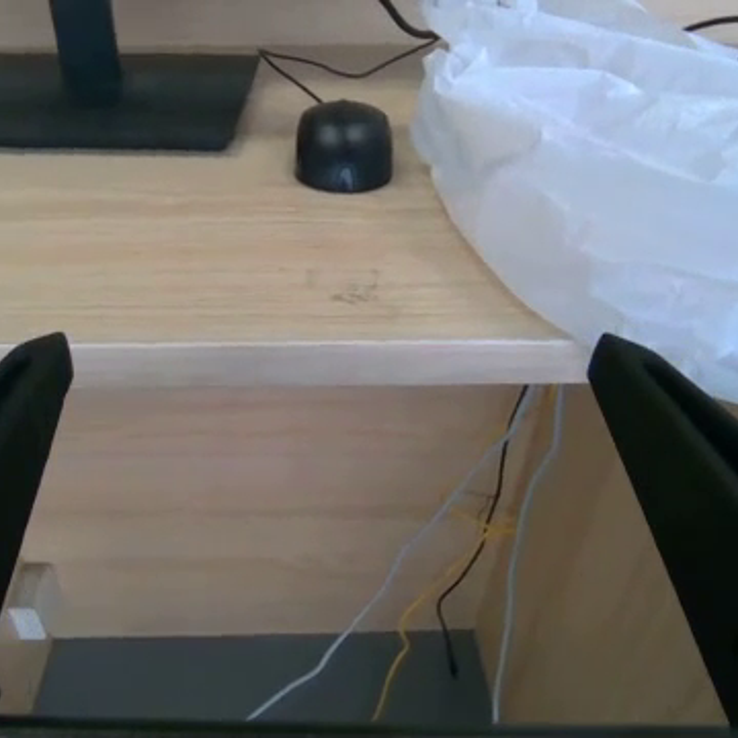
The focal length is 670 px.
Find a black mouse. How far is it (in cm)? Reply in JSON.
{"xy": [343, 132], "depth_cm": 32.9}
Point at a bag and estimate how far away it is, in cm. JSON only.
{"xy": [689, 187], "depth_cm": 18.6}
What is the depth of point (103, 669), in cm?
104.0
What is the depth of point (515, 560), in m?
0.913
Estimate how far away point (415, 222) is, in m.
0.299
